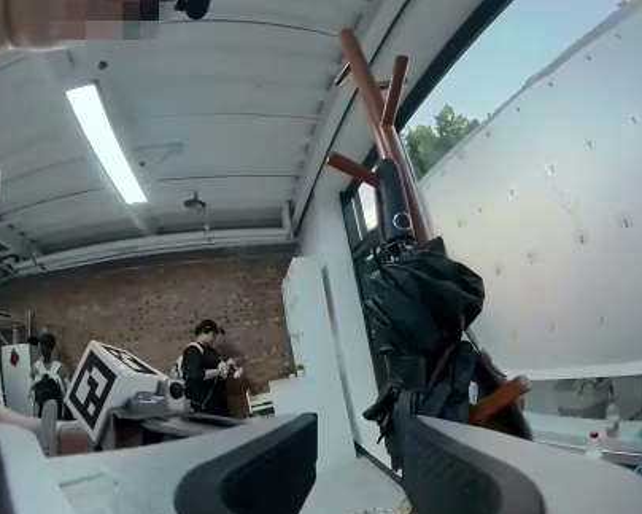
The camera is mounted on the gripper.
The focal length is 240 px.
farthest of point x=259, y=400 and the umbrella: Point x=259, y=400.
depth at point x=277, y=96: 5.6 ft.
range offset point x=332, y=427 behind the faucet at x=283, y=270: Not found.
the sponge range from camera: Not visible.
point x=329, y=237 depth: 7.7 ft.
